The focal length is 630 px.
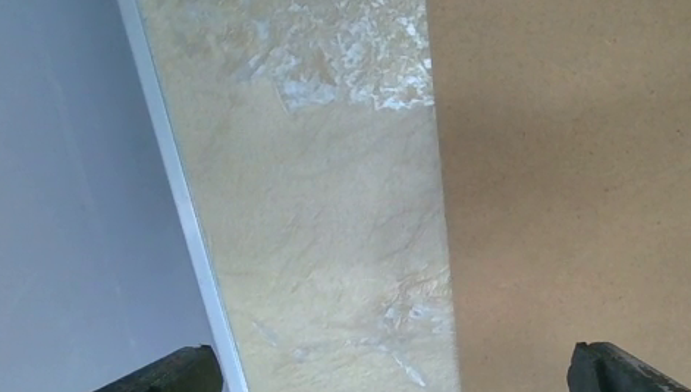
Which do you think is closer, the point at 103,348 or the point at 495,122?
the point at 495,122

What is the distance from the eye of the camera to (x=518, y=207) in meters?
0.22

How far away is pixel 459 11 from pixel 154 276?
173 millimetres

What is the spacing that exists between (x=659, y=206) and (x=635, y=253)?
1.8 centimetres

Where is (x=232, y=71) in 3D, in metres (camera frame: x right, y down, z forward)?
(-0.041, -0.046, 0.251)

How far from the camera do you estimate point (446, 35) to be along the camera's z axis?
0.22 m

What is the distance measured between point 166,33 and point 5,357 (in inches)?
5.20

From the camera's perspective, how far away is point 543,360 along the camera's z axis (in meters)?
0.22

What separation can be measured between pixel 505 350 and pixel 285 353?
0.09 meters

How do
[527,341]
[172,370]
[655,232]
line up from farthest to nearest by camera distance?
[527,341]
[655,232]
[172,370]

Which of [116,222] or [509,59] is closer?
[509,59]

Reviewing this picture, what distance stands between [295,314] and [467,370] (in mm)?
73

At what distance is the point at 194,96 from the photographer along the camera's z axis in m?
0.26

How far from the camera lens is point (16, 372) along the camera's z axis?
0.23 metres

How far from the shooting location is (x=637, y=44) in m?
0.19

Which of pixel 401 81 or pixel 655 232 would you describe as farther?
pixel 401 81

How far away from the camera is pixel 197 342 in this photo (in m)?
0.29

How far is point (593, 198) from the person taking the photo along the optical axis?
0.21m

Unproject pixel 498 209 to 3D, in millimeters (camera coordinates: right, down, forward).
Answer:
(54, 5, 219)

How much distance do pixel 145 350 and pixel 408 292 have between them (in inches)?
5.00

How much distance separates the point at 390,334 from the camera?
0.798 ft

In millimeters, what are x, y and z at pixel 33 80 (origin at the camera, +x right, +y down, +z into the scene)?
(-118, -43, 263)

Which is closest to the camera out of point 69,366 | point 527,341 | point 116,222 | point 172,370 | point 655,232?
point 172,370
